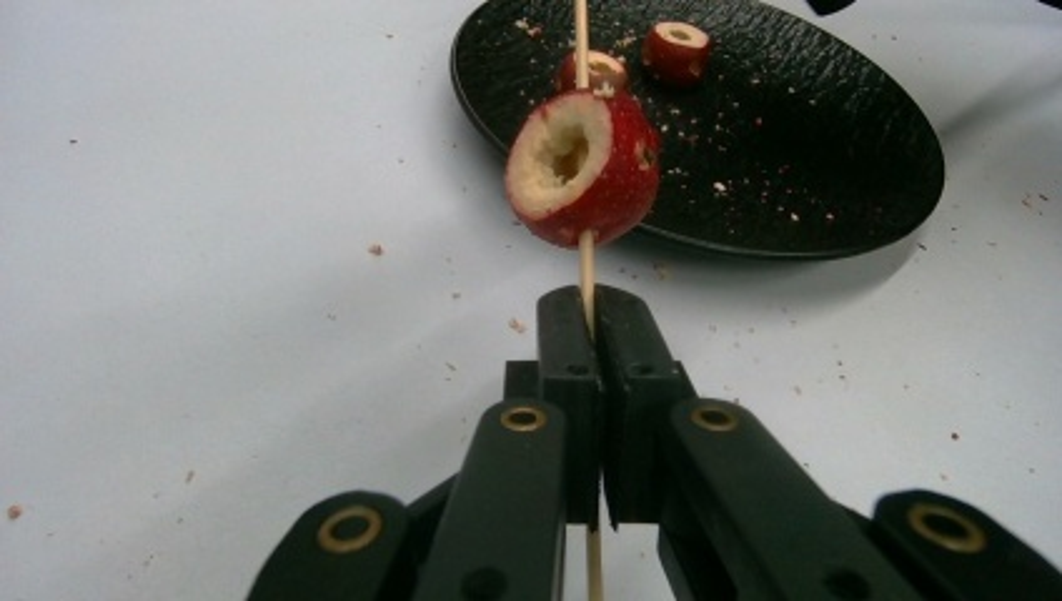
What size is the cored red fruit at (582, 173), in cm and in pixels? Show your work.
Physical size ≈ 2.3 cm
Endpoints: (582, 91), (582, 231)
Size in the image = 231 − 91 = 140 px
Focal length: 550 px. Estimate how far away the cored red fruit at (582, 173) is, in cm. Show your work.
Depth = focal length × physical size / size in the image = 550 × 2.3 / 140 = 9.0 cm
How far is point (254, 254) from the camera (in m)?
0.173
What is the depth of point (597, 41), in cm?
26.6
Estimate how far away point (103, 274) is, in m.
0.162
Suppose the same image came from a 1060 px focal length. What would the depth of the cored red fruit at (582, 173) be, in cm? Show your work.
Depth = focal length × physical size / size in the image = 1060 × 2.3 / 140 = 17.4 cm
